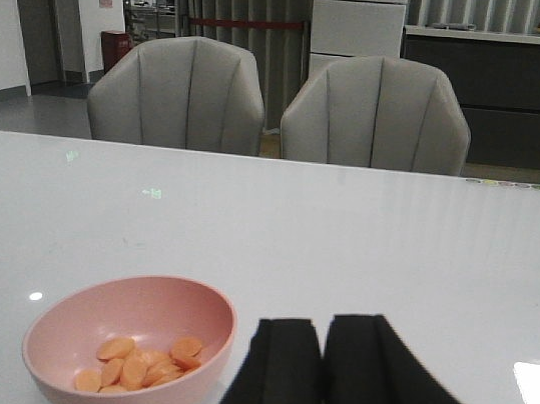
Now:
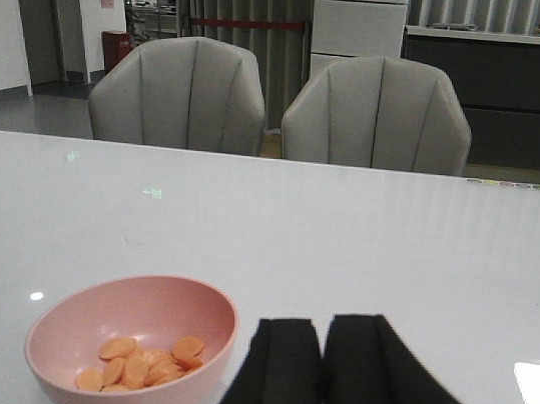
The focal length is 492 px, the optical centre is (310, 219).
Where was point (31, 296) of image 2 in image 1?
[30, 296]
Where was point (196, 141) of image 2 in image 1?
[195, 141]
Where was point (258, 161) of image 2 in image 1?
[257, 161]
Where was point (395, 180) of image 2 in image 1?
[394, 180]
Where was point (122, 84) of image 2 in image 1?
[121, 84]
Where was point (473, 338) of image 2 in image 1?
[472, 338]
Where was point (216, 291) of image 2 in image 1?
[215, 291]
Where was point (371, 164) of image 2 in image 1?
[370, 164]
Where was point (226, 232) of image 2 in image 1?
[225, 232]
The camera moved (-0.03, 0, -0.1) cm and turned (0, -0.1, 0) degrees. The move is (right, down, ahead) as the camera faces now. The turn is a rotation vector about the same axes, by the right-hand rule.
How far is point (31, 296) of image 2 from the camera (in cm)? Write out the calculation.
Same point in image 1: (30, 296)
Lens distortion: small
With the camera's turn undone = (30, 296) rotated by (0, 0.1, 0) degrees = (31, 296)
Disparity in x = 31 - 31 = 0 px, too small to triangulate
Estimated depth ≈ 45.7 cm
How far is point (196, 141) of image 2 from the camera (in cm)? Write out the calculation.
Same point in image 1: (195, 141)
Lens distortion: small
With the camera's turn undone = (195, 141) rotated by (0, 0.1, 0) degrees = (196, 141)
Disparity in x = 196 - 196 = 0 px, too small to triangulate
Estimated depth ≈ 141.9 cm
